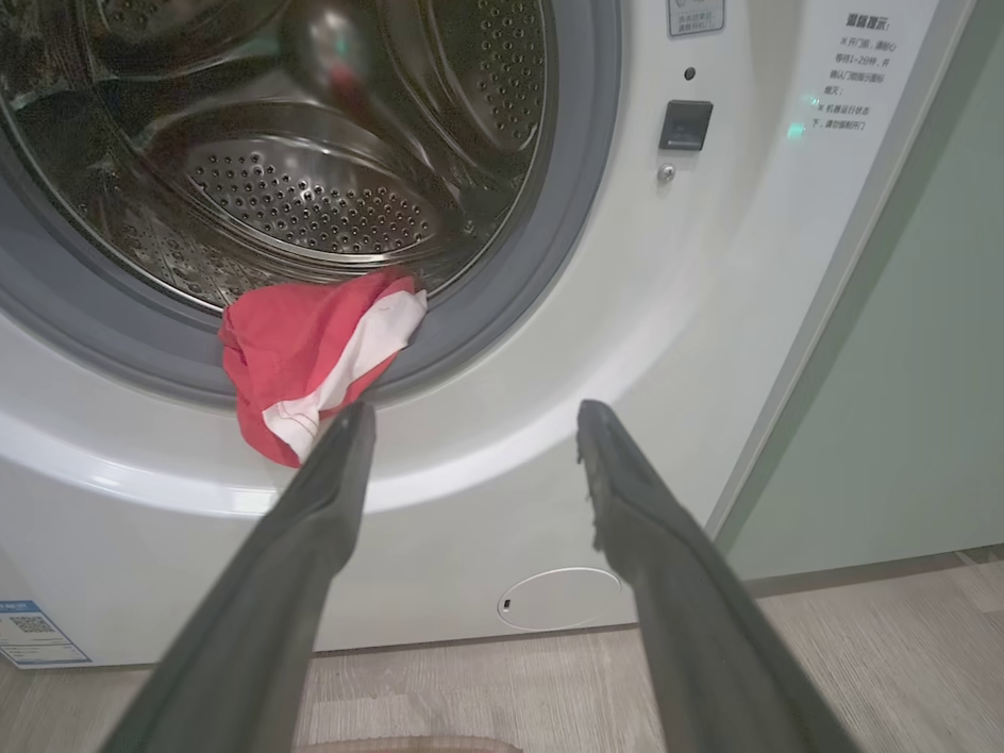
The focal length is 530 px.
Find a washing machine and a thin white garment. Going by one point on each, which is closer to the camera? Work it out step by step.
Washing machine: at (52, 283), depth ≈ 26.0 cm
Thin white garment: at (388, 323), depth ≈ 30.4 cm
Compare the depths: 26.0 < 30.4
Closer: washing machine
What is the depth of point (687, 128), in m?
0.243
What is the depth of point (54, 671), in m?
0.468
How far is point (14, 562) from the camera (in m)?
0.346
